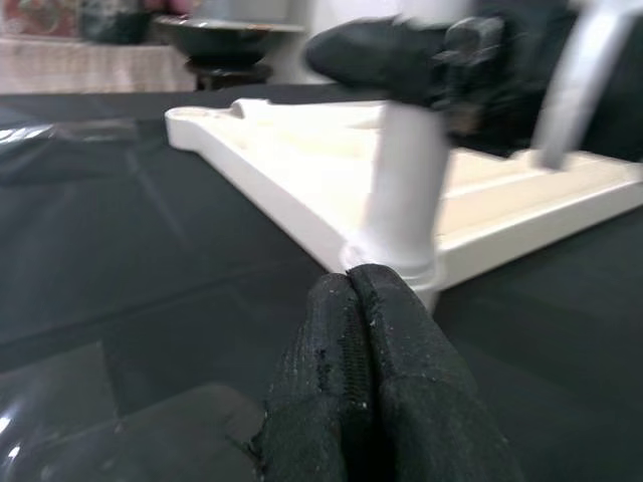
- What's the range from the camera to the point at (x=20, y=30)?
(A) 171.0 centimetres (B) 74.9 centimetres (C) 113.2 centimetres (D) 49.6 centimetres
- C
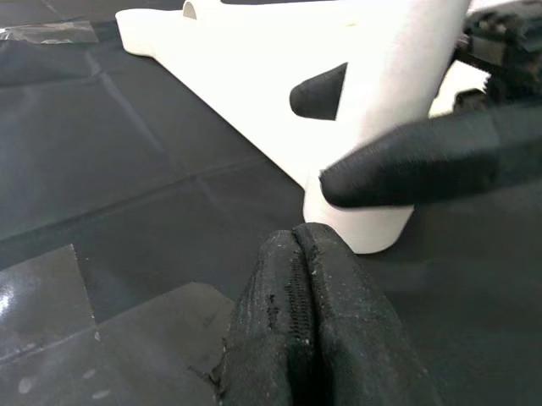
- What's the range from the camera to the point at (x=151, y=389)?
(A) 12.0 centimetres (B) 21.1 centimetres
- A
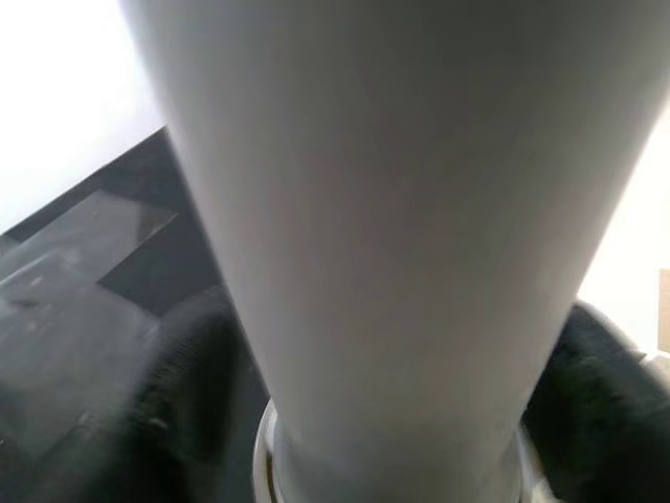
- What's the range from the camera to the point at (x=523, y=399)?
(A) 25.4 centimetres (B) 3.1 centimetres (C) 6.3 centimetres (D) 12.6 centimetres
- C
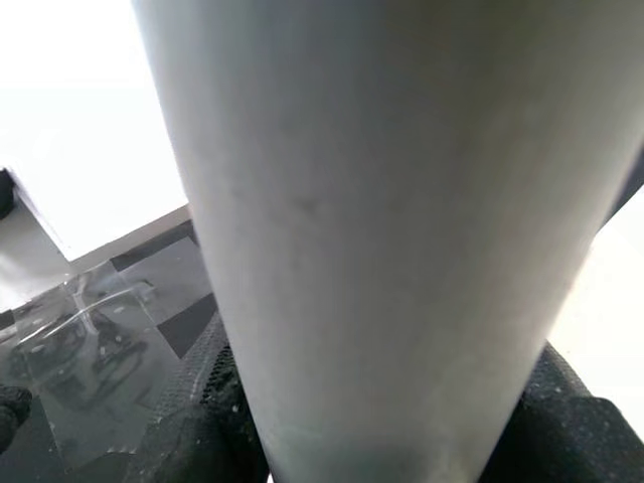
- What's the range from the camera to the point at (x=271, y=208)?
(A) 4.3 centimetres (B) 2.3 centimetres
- A
